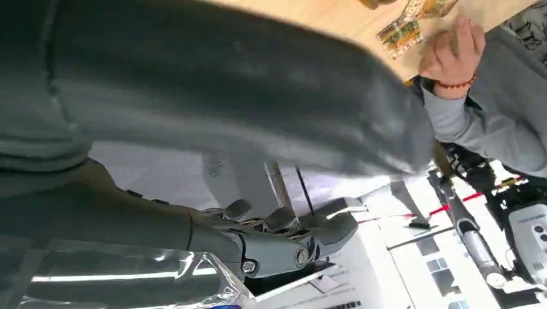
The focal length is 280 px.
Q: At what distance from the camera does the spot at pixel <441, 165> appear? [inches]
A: 78.1 inches
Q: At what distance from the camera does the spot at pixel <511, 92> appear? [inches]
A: 24.1 inches
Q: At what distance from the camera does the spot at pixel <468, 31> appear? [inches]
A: 16.2 inches
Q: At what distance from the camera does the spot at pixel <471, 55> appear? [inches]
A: 16.8 inches
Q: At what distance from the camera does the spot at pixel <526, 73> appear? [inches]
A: 23.6 inches
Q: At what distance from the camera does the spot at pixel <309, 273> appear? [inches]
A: 39.8 inches
